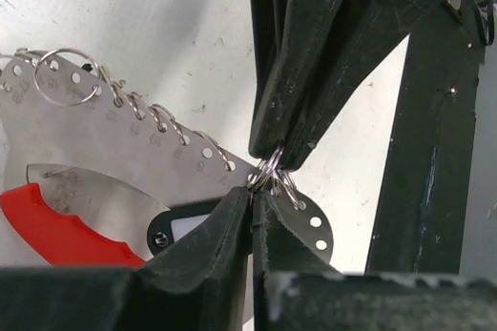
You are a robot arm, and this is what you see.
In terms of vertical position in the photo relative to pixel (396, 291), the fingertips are further up.
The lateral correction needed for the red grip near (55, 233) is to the left.
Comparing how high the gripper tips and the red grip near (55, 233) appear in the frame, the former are higher.
